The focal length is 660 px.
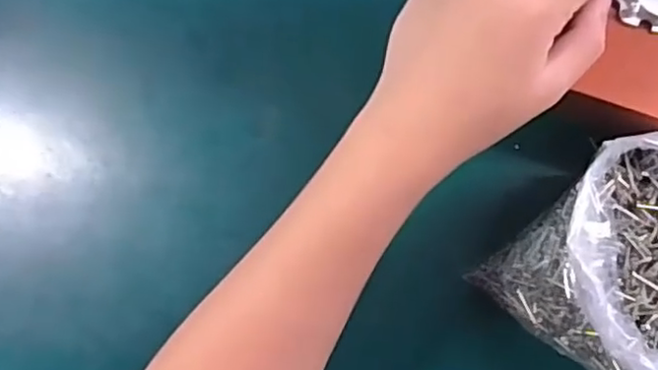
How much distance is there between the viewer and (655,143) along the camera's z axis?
278 millimetres

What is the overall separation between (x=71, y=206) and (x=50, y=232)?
1.9 centimetres

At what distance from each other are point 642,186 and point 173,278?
26.8 centimetres

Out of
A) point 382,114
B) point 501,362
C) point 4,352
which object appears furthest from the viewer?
point 4,352

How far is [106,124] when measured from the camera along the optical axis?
41.9cm

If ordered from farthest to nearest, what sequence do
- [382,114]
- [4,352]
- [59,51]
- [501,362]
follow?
1. [59,51]
2. [4,352]
3. [501,362]
4. [382,114]

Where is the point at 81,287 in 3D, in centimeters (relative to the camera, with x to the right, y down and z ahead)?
(-14.1, 6.2, 40.1)

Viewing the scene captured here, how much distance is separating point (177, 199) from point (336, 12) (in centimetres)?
14.5

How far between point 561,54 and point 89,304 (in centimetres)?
29.4

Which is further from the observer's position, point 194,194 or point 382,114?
point 194,194

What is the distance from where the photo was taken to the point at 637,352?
0.256 meters

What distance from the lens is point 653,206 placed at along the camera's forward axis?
0.301 metres

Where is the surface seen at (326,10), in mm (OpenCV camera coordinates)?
(1, -100, 401)

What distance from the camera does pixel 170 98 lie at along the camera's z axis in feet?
1.362

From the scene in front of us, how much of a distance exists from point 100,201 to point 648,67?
31.0 cm

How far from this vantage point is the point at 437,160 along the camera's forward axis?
0.957 feet

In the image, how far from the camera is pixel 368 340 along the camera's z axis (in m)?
0.356

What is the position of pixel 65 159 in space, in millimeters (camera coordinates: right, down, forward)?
(-151, -12, 416)

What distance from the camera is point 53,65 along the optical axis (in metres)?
0.429

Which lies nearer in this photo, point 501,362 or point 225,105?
point 501,362

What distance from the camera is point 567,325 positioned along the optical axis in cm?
29.5

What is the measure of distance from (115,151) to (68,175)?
0.100 ft
